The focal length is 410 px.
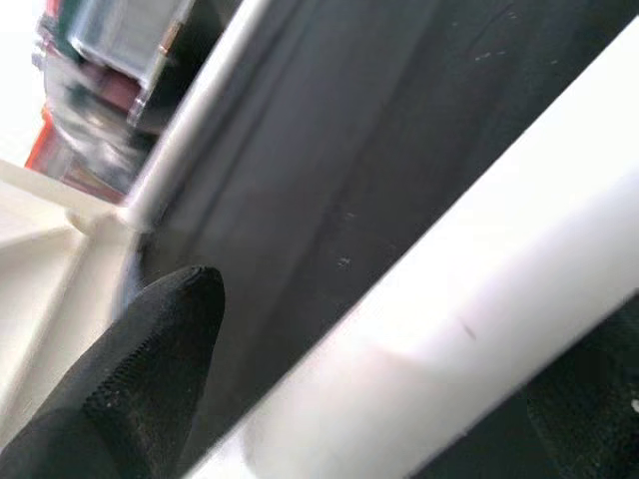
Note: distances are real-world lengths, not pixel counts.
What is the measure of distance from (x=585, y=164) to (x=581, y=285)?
2.1cm

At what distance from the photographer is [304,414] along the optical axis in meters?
0.071

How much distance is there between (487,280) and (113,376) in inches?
2.41

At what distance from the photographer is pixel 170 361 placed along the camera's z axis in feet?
0.225

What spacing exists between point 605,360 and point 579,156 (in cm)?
3.4

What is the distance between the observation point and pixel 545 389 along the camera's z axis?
0.071m

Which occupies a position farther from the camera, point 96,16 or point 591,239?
point 96,16

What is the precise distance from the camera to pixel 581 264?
0.065 metres

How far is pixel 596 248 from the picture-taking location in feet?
0.211

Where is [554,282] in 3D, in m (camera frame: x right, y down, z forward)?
(0.038, 0.008, 0.066)

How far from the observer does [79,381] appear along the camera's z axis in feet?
0.197

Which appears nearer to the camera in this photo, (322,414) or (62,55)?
(322,414)

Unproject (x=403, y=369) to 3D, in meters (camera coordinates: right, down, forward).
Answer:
(0.014, 0.022, 0.067)

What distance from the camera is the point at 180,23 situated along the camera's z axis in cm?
81.5

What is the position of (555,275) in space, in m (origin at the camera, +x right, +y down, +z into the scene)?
(0.038, 0.007, 0.066)

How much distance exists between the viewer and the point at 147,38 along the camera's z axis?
81.5 centimetres

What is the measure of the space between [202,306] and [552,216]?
0.068 meters

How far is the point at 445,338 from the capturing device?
0.066m

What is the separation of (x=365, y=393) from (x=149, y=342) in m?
0.036

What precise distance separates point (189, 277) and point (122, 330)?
0.064ft

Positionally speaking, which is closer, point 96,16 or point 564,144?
point 564,144
